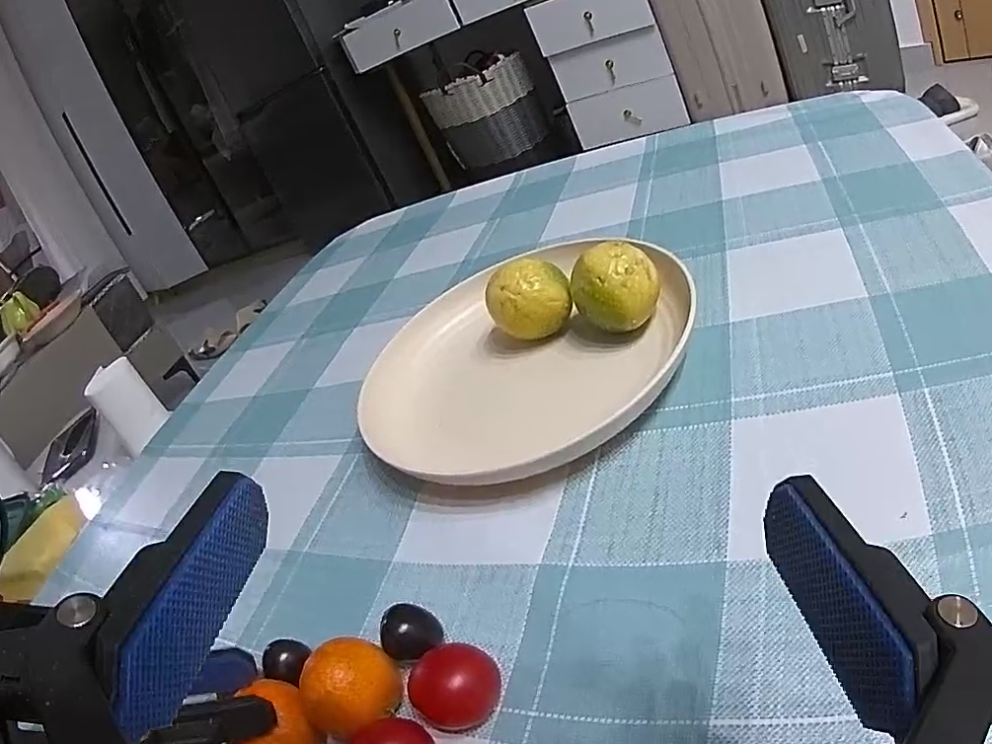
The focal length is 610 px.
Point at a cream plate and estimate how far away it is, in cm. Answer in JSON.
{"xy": [457, 401], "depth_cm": 34.6}
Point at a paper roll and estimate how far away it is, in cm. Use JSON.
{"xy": [117, 388], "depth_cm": 60.4}
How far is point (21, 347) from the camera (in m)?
1.05
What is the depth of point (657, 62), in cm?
159.8
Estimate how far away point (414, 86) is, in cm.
204.1
